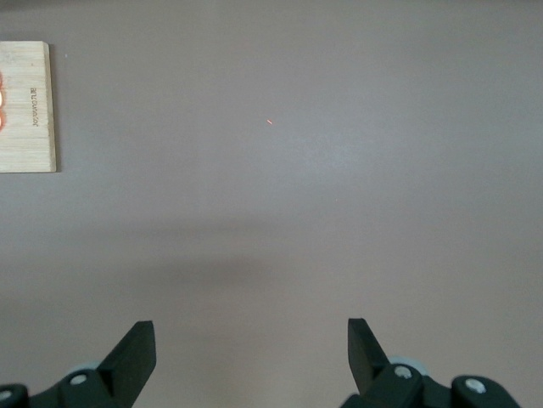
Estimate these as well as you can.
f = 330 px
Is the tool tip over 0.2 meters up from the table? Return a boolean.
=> true
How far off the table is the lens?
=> 0.632 meters
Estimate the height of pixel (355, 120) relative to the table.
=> 0.000 meters
